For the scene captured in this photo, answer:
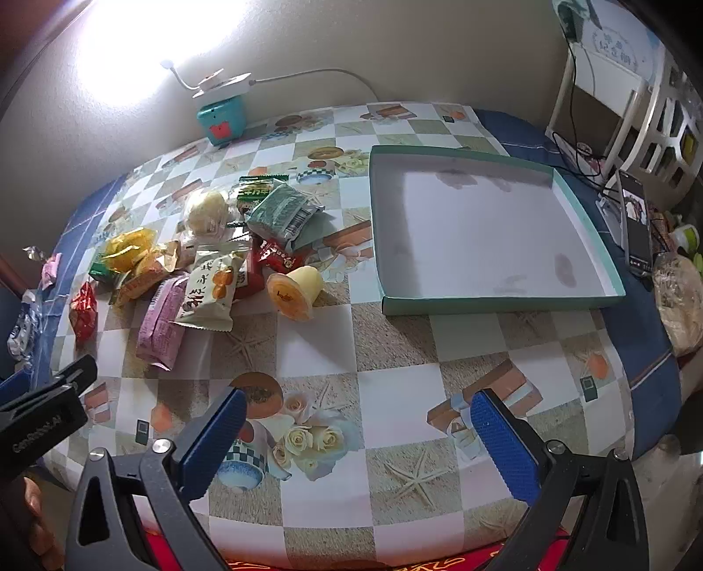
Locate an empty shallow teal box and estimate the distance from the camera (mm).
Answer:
(487,305), 213 mm

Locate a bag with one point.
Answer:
(678, 298)

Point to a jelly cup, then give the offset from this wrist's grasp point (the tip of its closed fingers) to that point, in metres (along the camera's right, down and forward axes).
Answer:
(294, 292), offset (-0.050, -0.050, 0.081)

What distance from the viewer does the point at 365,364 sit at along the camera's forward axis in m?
0.215

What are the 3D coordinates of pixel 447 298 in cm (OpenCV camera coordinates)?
(7.1, -0.9, 20.3)

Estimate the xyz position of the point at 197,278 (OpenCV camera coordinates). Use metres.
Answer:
(-0.145, -0.028, 0.215)

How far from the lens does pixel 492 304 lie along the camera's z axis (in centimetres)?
21.1

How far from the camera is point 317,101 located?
433 millimetres

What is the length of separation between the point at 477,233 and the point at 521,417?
195 mm

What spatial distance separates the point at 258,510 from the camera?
157mm

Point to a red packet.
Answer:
(82, 309)

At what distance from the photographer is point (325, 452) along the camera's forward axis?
18.2 cm

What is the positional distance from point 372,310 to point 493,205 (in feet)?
0.701

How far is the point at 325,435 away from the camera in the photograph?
18.9cm

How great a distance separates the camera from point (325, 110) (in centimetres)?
43.0

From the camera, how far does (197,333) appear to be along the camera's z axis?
23.5 centimetres

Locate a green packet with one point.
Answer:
[283, 215]

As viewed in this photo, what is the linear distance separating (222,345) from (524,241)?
341mm

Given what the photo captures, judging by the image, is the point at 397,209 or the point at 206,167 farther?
the point at 206,167

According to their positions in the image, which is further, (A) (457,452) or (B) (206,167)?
(B) (206,167)

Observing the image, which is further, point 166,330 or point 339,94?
point 339,94

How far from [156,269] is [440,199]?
1.094 ft

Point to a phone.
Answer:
(637, 224)
